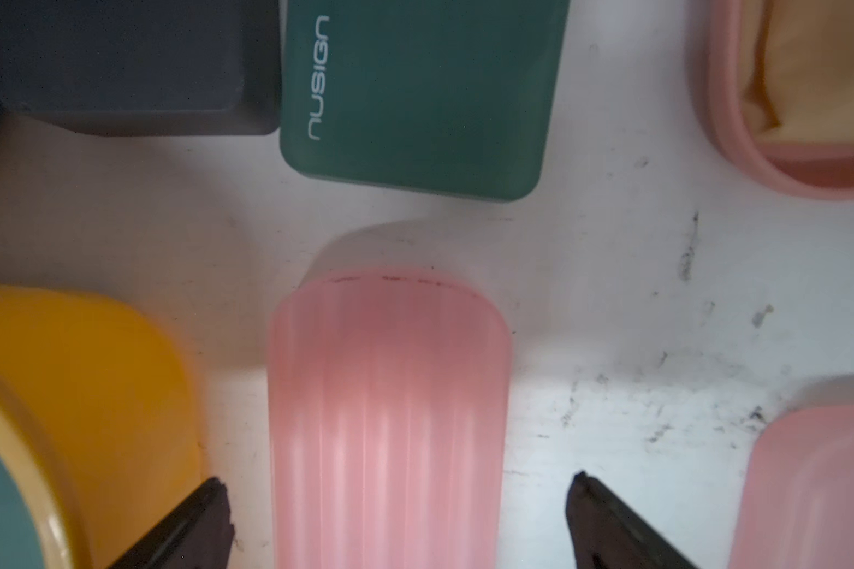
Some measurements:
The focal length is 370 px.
Toward the pink tray at column 805, row 170, does the pink case at column 390, row 348 need to move up or down in the image? Answer: up
Is the pink tray at column 805, row 170 located right or left of the gripper in the camera view? Answer: right
In this photo, with respect to the pink tray at column 805, row 170, does the green case at column 422, row 52 appear left or right? Answer: left
Which direction, right or left, would a robot push the pink tray at column 805, row 170 to get it to the pink case at column 390, row 348? Answer: left
Vertically in the image, from the green case at column 422, row 52 to the pink case at column 390, row 348: up or down? Answer: down
